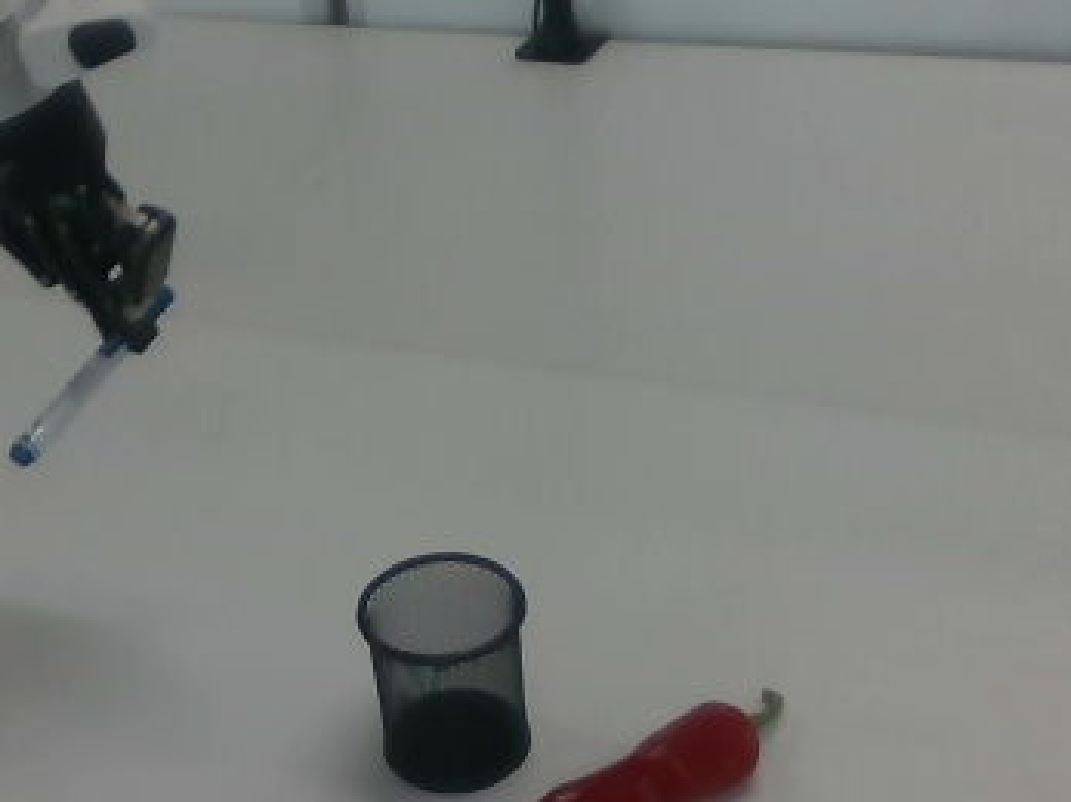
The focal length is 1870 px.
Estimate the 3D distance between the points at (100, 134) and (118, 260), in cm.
7.8
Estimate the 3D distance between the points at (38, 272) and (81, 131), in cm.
12.0
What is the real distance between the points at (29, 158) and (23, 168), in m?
0.006
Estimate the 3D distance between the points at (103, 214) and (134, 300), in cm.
6.0
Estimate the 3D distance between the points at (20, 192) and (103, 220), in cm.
4.7
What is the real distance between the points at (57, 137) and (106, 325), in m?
0.148
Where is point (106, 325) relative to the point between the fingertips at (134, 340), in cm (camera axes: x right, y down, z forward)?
-1.5, -0.8, -1.0
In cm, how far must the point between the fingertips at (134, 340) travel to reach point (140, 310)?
3.2
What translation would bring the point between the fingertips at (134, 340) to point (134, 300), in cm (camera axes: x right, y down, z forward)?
0.5, -1.9, -5.7
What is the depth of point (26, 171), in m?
0.954
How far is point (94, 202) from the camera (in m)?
0.977
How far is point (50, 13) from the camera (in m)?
0.911
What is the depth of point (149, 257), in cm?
98.9
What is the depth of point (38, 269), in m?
1.054
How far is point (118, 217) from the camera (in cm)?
98.3
